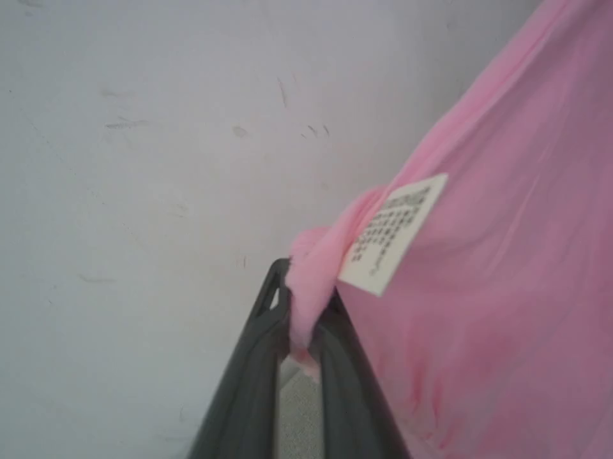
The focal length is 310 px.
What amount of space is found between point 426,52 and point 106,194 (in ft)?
1.278

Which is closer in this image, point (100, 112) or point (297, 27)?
point (100, 112)

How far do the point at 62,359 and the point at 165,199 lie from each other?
19.7 cm

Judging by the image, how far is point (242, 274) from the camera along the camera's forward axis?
38.6 centimetres

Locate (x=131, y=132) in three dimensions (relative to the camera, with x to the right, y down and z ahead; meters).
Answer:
(-0.145, -0.080, 0.257)

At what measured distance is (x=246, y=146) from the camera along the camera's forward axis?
31.5 centimetres

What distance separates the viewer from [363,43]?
33.0 cm

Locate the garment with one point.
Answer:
[542,287]

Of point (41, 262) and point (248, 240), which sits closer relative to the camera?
point (41, 262)

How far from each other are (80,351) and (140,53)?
0.294 metres

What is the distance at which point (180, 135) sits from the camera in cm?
27.8

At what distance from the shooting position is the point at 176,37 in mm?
243

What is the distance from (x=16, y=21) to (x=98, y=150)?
0.095m

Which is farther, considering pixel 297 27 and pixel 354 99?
pixel 354 99

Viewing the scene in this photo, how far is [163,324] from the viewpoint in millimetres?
359

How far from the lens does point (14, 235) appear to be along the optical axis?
245 mm

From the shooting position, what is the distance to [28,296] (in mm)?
271

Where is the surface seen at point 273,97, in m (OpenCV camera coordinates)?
(-0.032, -0.130, 0.306)
